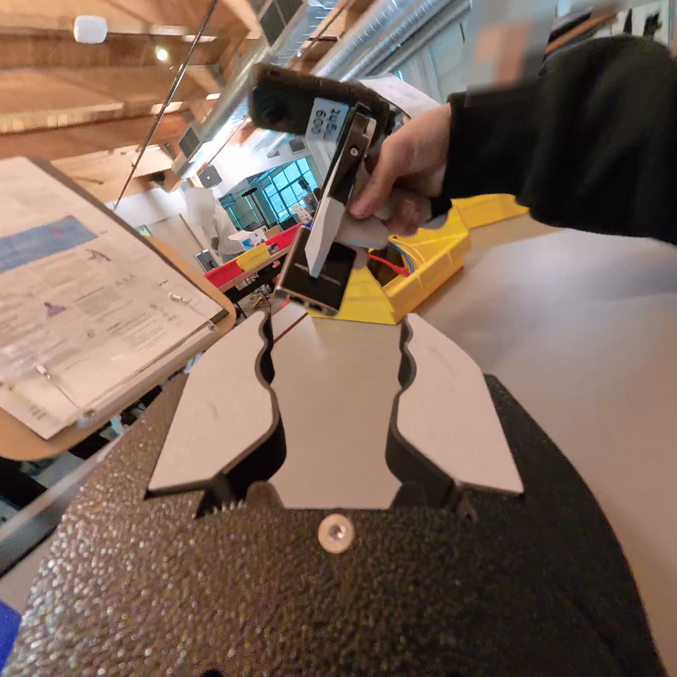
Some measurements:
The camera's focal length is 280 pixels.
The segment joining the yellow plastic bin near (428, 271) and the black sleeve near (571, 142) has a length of 21.5 centimeters.
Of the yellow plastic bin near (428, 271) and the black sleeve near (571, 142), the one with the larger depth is the yellow plastic bin.
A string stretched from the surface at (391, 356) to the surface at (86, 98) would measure 515.3 centimeters.
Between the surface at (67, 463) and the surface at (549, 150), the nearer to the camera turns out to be the surface at (549, 150).
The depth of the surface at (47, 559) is 31.7 centimeters.
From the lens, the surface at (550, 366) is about 23.3 centimeters away.
